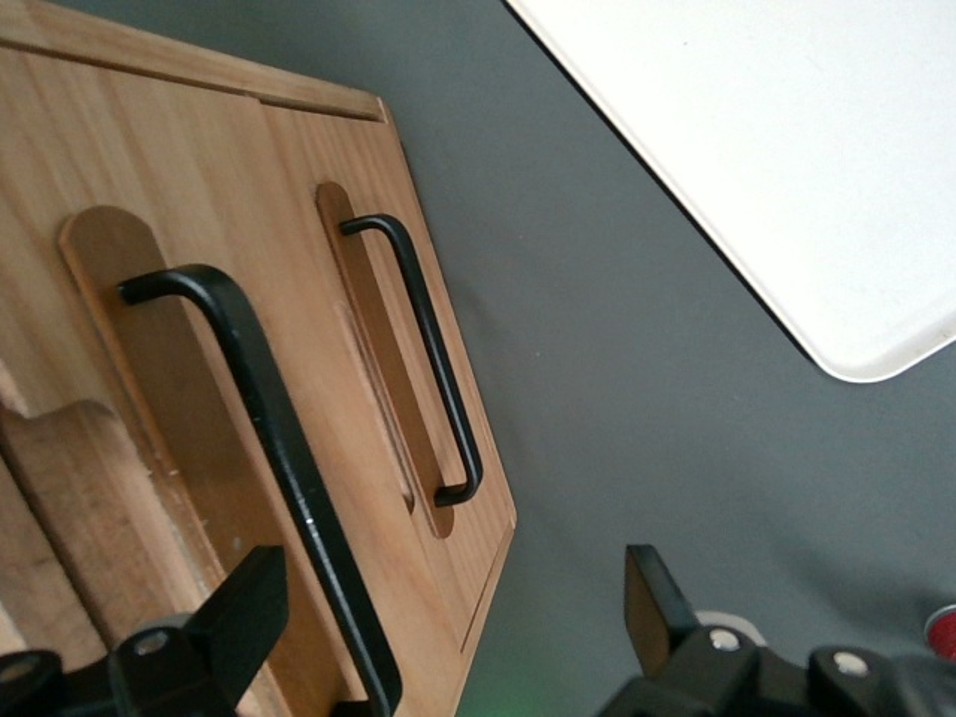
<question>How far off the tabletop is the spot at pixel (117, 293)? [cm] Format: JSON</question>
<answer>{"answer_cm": 28.3}</answer>
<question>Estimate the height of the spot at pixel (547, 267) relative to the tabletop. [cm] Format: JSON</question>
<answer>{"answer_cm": 0.0}</answer>
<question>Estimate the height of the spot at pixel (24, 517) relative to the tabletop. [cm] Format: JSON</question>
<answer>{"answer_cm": 32.5}</answer>
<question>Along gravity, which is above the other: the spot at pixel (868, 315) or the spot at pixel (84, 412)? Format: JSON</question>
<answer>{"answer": "spot at pixel (84, 412)"}</answer>
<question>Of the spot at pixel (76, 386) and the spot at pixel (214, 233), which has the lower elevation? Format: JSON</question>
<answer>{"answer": "spot at pixel (214, 233)"}</answer>
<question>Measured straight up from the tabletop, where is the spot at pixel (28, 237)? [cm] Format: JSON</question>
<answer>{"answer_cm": 29.7}</answer>
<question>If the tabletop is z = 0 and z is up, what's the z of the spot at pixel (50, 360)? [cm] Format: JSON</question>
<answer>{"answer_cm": 30.7}</answer>
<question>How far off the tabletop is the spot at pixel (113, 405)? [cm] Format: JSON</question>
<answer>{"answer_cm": 29.7}</answer>
